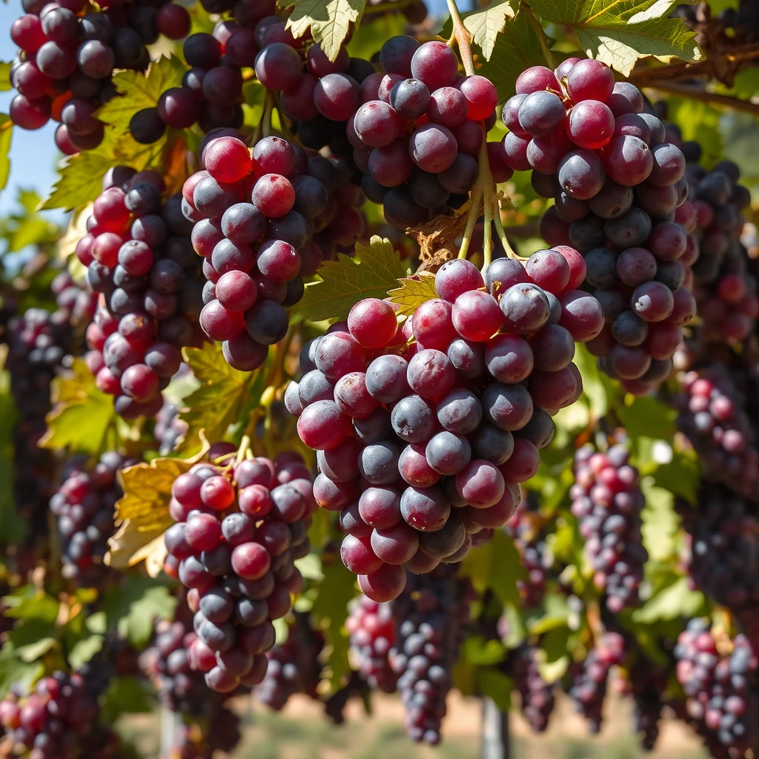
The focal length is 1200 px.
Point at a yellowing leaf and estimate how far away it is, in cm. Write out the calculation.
Position in the image: (144, 512)
Edge pixels: (124, 568), (162, 459)
Size in the image = √((162 - 124)² + (568 - 459)²) = 115 px
Actual size ≈ 6.0 cm
Depth = focal length × actual size / size in the image = 1200 × 6.0 / 115 = 62.6 cm
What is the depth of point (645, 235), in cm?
52.5
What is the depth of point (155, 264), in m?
0.58
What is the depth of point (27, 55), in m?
0.60
